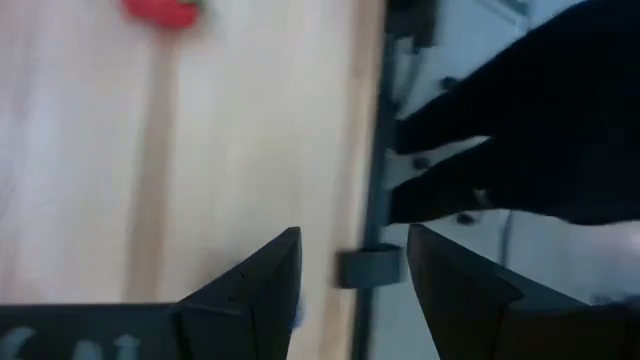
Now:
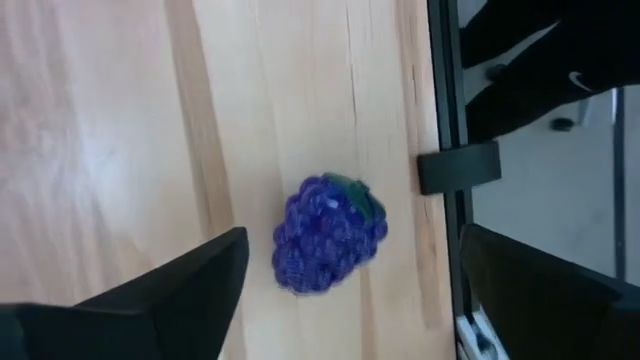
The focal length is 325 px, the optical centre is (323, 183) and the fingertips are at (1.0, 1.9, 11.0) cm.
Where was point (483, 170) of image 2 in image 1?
[388, 274]
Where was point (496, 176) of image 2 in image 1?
[395, 281]
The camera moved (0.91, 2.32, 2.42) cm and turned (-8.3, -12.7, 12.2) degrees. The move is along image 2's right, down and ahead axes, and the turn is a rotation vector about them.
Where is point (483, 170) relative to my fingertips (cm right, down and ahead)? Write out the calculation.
Match in image 1: (388, 274)
Lens distortion: small
With the camera's turn undone = (388, 274) rotated by (8.3, 12.7, -12.2) degrees = (479, 206)
Disparity in y = 206 - 170 = 36 px
Pixels from centre = 206 - 183 = 23 px
Depth = (focal length · move down - pixels from centre · move ahead) / disparity = (325 · 2.32 - 23 · 2.42) / 36 = (754 - 55.66) / 36 = 698.34 / 36 = 19.4 cm
Right of the camera = (x - centre x) · depth / focal length = (483 - 323) · 19.4 / 325 = 9.6 cm
Down from the camera = (y - centre y) · depth / focal length = (170 - 183) · 19.4 / 325 = -0.8 cm
Offset = (right, down, depth) - fingertips = (9.6, -0.8, 19.4) - (1.0, 1.9, 11.0) = (8.6, -2.7, 8.4) cm
Between the fingers? no
